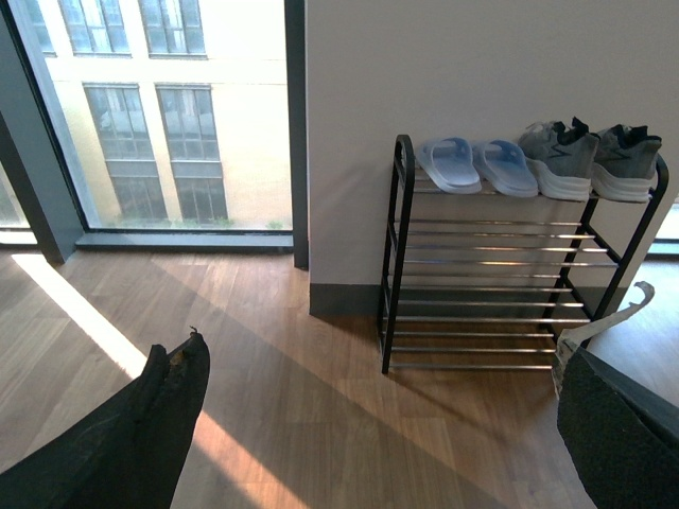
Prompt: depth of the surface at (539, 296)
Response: Looks like 119 centimetres.

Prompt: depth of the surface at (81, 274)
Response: Looks like 138 centimetres.

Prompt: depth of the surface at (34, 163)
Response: Looks like 137 centimetres.

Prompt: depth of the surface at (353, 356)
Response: Looks like 105 centimetres.

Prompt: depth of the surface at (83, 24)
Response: Looks like 125 centimetres.

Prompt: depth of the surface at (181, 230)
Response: Looks like 162 centimetres.

